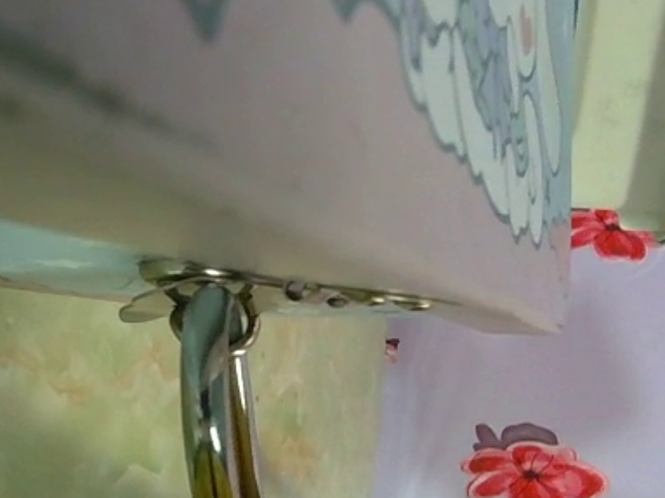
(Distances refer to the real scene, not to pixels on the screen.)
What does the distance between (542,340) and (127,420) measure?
591mm

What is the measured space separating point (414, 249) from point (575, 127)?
0.26 m

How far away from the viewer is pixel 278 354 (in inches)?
12.09

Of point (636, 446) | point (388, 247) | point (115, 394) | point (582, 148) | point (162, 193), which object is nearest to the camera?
point (162, 193)

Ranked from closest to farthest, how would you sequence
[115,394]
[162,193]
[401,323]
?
[162,193], [115,394], [401,323]

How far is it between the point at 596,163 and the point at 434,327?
43.1 centimetres

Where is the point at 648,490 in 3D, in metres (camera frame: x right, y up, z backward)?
(0.274, -0.211, -0.615)

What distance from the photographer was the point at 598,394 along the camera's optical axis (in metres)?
0.66

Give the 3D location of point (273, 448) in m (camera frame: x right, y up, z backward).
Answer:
(-0.026, -0.089, -0.299)

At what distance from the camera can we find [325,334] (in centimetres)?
39.9

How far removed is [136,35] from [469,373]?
69.0 centimetres

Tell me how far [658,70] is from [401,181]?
0.794ft

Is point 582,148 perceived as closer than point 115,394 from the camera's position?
No

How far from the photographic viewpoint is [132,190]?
0.04m

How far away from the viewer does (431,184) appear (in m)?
0.07

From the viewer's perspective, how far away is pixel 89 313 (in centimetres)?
15.4

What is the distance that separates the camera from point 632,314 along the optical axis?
0.70 m

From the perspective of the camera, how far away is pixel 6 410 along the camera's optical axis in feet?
0.41

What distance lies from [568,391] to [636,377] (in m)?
0.06

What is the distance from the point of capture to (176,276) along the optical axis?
0.06m

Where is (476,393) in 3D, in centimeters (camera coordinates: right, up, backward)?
(14.0, -14.2, -68.3)

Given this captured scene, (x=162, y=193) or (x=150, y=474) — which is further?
(x=150, y=474)
